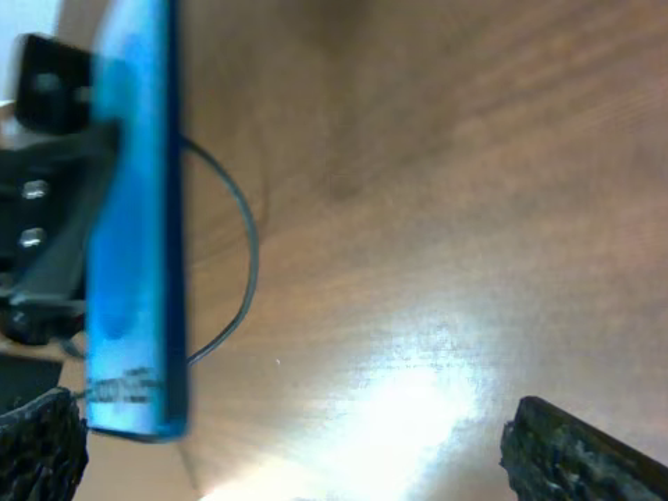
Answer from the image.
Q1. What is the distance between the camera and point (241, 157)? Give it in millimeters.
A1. about 403 mm

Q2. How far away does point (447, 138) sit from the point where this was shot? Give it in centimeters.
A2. about 25.8 cm

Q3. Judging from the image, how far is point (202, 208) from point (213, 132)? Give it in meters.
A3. about 0.091 m

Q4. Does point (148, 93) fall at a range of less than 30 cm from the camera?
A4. yes

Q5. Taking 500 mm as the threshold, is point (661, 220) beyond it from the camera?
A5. no

